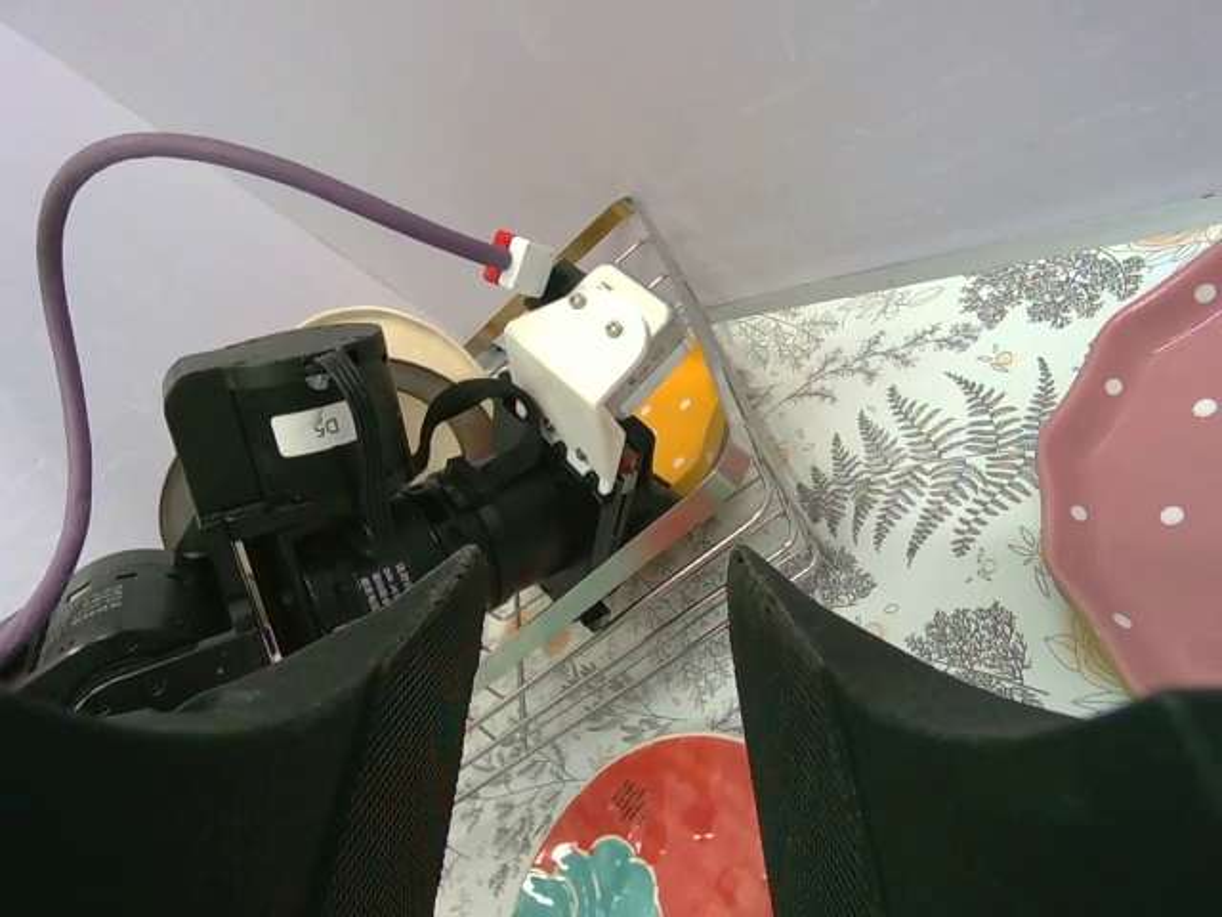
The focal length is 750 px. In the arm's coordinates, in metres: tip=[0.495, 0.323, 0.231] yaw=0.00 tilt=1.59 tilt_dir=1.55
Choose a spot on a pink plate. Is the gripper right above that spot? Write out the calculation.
Pink plate: at (1131, 447)
Spot straight below the gripper: (1019, 809)
Offset right in the picture ≈ 0.087 m
Offset up in the picture ≈ 0.099 m
Picture right, in the arm's axes = (cos(yaw), sin(yaw)) = (cos(0.00), sin(0.00)) = (1.000, 0.000)
Picture up, in the arm's axes = (-sin(yaw), cos(yaw)) = (0.000, 1.000)
Move = offset right × picture right + offset up × picture up = 0.087 × (1.000, 0.000) + 0.099 × (0.000, 1.000) = (0.087, 0.099) m
Goal = tip + move = (0.495, 0.323) + (0.087, 0.099) = (0.582, 0.422) m
Length of the move = √(0.087² + 0.099²) = 0.132 m
Lined up (within 0.02 m)? 0.132 ≥ 0.02, so no
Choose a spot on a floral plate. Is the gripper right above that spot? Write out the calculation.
Floral plate: at (659, 835)
Spot straight below the gripper: (1019, 809)
Offset right in the picture ≈ -0.152 m
Offset up in the picture ≈ 0.017 m, ignoring height (the point only appears below the landing spot because of the viewpoint)
Picture right, in the arm's axes = (cos(yaw), sin(yaw)) = (cos(0.00), sin(0.00)) = (1.000, 0.000)
Picture up, in the arm's axes = (-sin(yaw), cos(yaw)) = (0.000, 1.000)
Move = offset right × picture right + offset up × picture up = -0.152 × (1.000, 0.000) + 0.017 × (0.000, 1.000) = (-0.152, 0.017) m
Goal = tip + move = (0.495, 0.323) + (-0.152, 0.017) = (0.343, 0.340) m
Length of the move = √((-0.152)² + 0.017²) = 0.153 m
Lined up (within 0.02 m)? 0.153 ≥ 0.02, so no
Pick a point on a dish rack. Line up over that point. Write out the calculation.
Dish rack: at (554, 673)
Spot straight below the gripper: (1019, 809)
Offset right in the picture ≈ -0.242 m
Offset up in the picture ≈ 0.131 m
Picture right, in the arm's axes = (cos(yaw), sin(yaw)) = (cos(0.00), sin(0.00)) = (1.000, 0.000)
Picture up, in the arm's axes = (-sin(yaw), cos(yaw)) = (0.000, 1.000)
Move = offset right × picture right + offset up × picture up = -0.242 × (1.000, 0.000) + 0.131 × (0.000, 1.000) = (-0.242, 0.131) m
Goal = tip + move = (0.495, 0.323) + (-0.242, 0.131) = (0.253, 0.454) m
Length of the move = √((-0.242)² + 0.131²) = 0.275 m
Lined up before moving (within 0.02 m)? 0.275 ≥ 0.02, so no
